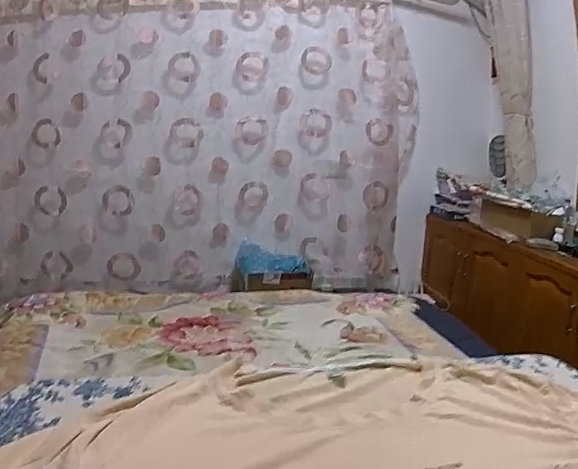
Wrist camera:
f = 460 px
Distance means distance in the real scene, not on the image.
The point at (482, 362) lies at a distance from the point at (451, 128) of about 2.206 m.
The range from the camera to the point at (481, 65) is 2.445 m.
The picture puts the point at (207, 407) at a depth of 0.375 m.
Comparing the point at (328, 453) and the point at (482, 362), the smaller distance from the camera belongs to the point at (328, 453).
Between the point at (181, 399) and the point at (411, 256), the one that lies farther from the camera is the point at (411, 256).
